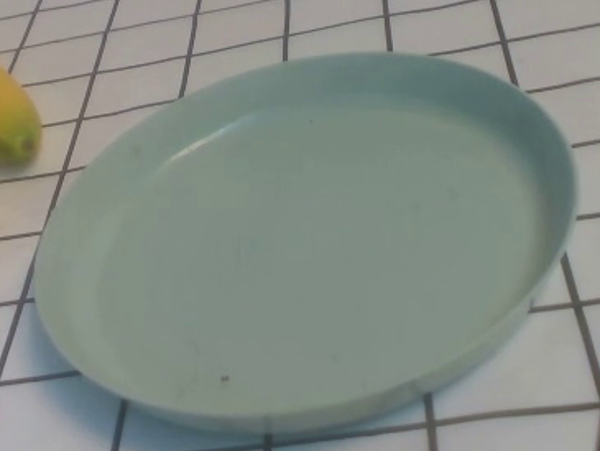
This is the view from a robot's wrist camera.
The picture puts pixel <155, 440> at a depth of 0.29 metres.
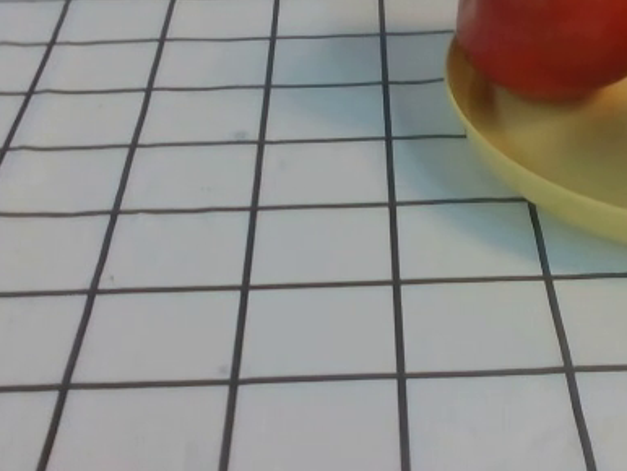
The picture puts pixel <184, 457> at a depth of 0.26 metres.
